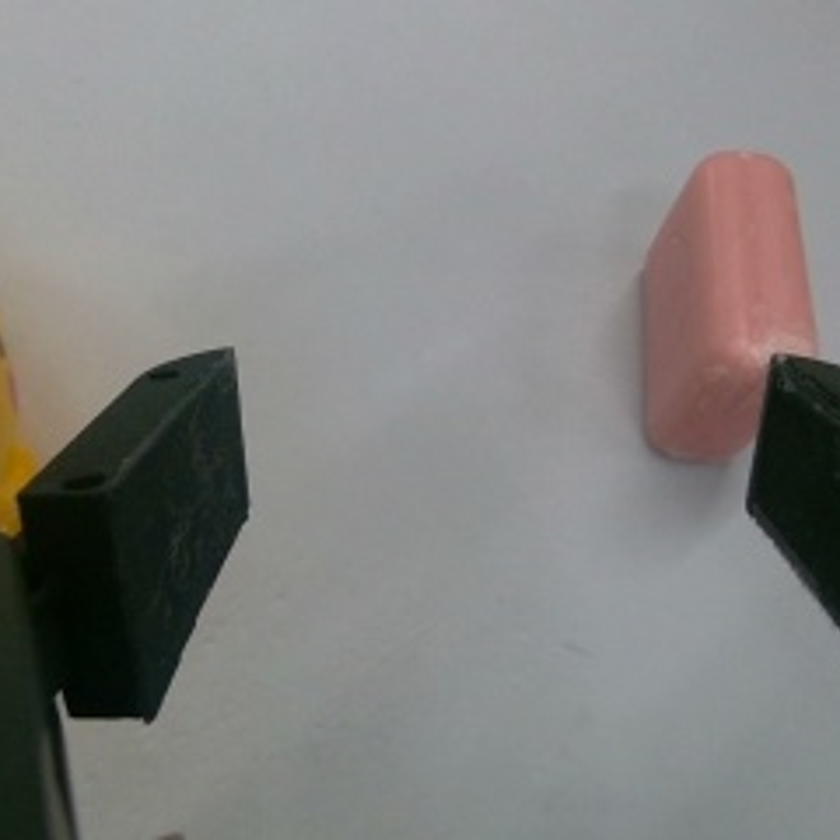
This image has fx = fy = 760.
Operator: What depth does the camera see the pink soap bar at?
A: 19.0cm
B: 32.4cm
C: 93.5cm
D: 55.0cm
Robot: A: 19.0cm
